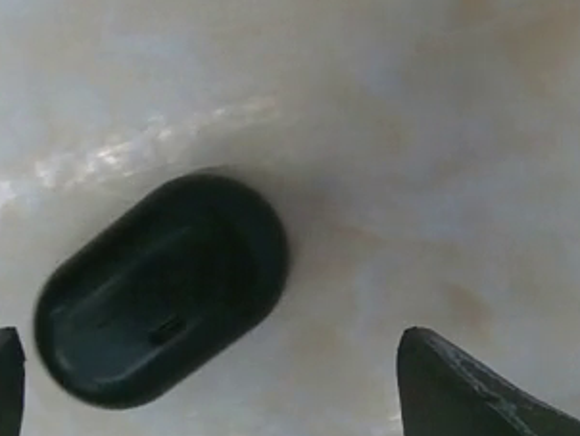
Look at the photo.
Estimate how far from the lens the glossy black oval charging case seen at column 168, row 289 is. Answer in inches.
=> 7.4
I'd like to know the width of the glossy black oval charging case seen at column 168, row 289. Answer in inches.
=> 1.5
